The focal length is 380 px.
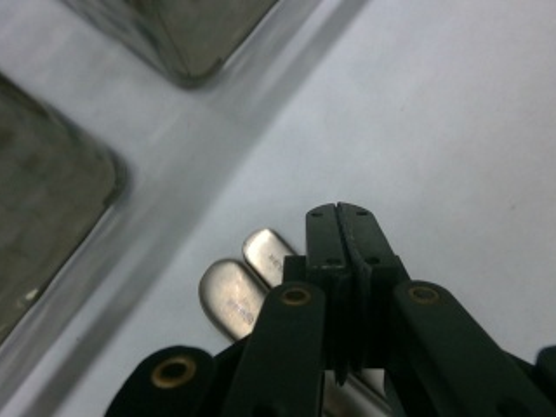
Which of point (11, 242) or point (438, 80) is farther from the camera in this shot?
point (438, 80)

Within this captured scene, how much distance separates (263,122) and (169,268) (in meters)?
0.054

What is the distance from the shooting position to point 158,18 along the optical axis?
8.9cm

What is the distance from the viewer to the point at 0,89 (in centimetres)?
6.7

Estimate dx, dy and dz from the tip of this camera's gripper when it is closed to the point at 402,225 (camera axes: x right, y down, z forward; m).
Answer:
(0.021, -0.002, 0.003)

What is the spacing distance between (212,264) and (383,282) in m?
0.057

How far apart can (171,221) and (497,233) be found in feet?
0.336

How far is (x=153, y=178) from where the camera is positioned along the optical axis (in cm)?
12.1

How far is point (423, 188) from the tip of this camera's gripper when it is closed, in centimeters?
3.2

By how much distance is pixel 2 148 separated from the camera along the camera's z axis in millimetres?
72

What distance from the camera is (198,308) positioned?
0.114 m

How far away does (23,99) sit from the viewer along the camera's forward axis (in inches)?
2.86

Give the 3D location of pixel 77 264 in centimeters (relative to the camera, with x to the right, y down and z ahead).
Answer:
(-6.0, 1.7, 11.7)

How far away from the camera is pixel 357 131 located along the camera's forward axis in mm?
121

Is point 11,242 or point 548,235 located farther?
point 548,235

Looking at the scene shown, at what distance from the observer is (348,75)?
12.4 cm

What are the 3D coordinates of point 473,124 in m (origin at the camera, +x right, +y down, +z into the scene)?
(0.065, -0.028, 0.120)

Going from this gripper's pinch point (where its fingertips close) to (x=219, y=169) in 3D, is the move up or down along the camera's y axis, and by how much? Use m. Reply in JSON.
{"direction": "up", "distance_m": 0.020}

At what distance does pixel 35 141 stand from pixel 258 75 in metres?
0.070

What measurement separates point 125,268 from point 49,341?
0.096 feet

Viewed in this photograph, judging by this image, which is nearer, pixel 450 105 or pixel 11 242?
pixel 11 242

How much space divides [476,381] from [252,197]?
0.274 feet

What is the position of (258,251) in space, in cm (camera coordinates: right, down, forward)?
(-0.6, 1.3, 11.6)

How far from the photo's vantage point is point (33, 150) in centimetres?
7.8

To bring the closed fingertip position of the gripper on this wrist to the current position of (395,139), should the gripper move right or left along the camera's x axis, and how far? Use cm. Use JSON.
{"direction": "right", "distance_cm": 2.0}
